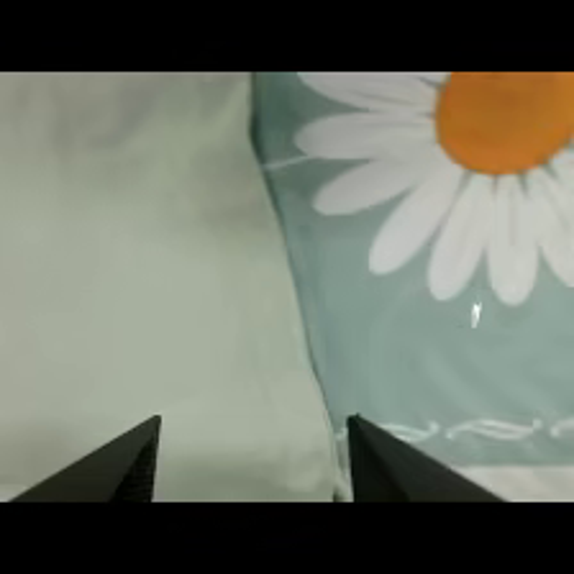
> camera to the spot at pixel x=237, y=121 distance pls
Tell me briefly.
Somewhere near 186 mm.
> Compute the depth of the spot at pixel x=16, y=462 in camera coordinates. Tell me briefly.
I'd estimate 317 mm.
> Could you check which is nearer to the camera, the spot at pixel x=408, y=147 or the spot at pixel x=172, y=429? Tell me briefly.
The closer one is the spot at pixel x=408, y=147.
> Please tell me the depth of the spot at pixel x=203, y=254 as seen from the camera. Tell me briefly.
I'd estimate 214 mm.
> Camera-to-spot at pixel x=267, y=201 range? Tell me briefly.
195 mm from the camera.
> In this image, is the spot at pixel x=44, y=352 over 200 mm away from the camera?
Yes
